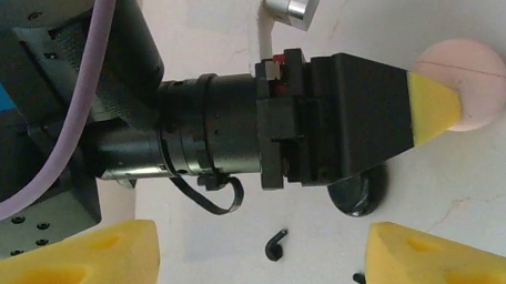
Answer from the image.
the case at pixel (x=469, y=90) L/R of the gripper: Right
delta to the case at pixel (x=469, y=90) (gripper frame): Right by 110 mm, down by 32 mm, forward by 134 mm
